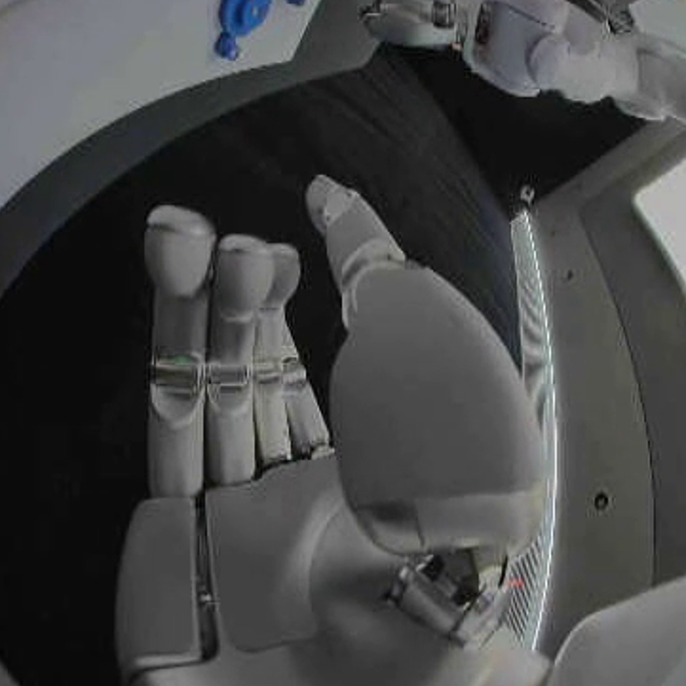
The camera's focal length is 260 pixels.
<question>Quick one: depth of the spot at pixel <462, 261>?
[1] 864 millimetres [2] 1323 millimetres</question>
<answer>2</answer>
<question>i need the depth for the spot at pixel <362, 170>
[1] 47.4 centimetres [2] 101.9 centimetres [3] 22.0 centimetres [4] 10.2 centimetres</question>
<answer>2</answer>
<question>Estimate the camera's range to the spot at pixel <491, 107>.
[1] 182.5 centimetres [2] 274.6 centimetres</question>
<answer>1</answer>
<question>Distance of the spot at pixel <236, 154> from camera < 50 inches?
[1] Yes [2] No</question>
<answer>1</answer>
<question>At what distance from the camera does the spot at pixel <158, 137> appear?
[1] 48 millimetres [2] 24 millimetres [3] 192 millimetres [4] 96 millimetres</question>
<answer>3</answer>
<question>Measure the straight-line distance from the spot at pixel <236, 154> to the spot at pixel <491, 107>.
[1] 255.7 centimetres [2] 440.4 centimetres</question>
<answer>1</answer>
